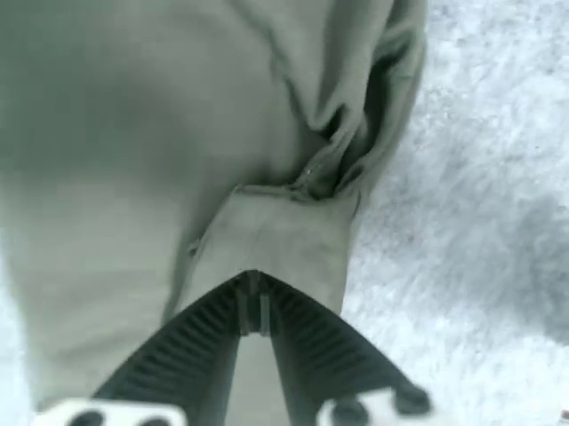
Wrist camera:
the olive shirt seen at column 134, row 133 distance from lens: 14.0cm
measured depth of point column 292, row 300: 11.6cm
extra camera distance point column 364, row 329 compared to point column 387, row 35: 7.2cm
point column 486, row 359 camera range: 21.7cm
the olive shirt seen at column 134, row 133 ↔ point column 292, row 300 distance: 8.0cm
